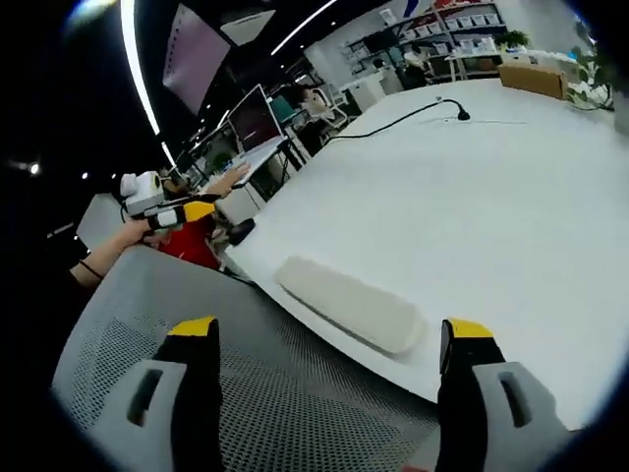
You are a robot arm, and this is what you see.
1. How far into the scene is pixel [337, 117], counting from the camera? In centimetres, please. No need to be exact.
I'd say 246 centimetres.
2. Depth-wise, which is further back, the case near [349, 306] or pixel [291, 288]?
Pixel [291, 288].
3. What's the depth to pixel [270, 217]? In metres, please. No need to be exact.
Roughly 0.57 metres.
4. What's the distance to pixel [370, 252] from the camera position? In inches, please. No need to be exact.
12 inches.
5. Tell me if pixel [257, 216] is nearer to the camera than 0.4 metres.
no
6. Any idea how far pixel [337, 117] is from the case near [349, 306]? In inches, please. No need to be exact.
approx 107 inches
